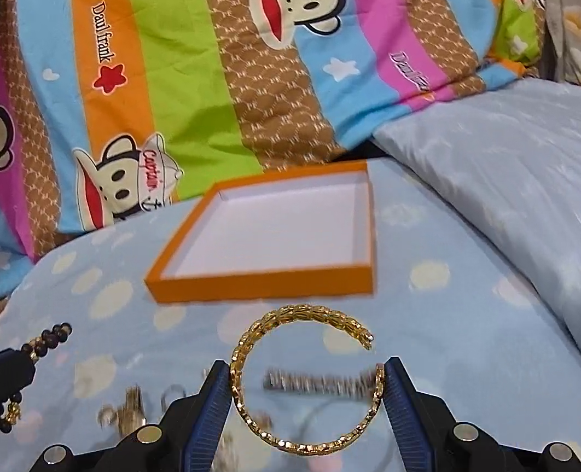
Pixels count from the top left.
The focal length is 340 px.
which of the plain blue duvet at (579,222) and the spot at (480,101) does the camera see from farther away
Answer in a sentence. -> The spot at (480,101) is farther.
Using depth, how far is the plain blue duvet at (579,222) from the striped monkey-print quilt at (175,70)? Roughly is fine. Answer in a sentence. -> They're about 0.65 meters apart.
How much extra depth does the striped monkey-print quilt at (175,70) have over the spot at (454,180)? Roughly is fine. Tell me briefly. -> Around 0.23 meters, I think.
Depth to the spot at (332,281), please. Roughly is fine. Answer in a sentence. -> The depth is 0.26 meters.
